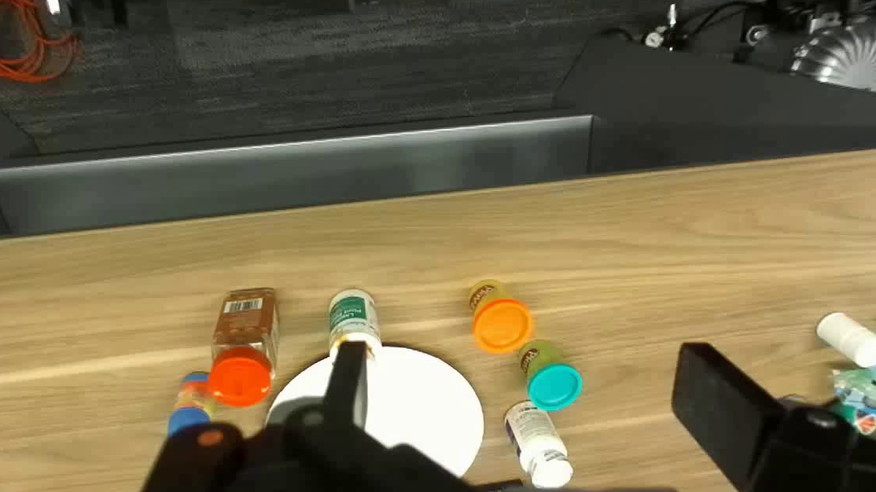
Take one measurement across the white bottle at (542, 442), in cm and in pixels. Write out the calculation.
Real size ≈ 4.4 cm
Edges: (517, 454), (558, 436)
Size in pixels = √((558 - 517)² + (454 - 436)²) = 45 px
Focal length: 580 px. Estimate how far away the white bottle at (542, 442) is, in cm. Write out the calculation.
Distance = focal length · real size / size in pixels = 580 · 4.4 / 45 = 56.7 cm
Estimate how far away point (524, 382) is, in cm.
59.3
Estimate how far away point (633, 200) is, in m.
0.511
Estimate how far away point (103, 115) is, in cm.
143.2
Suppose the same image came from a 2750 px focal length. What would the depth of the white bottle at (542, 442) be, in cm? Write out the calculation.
Distance = focal length · real size / size in pixels = 2750 · 4.4 / 45 = 268.9 cm
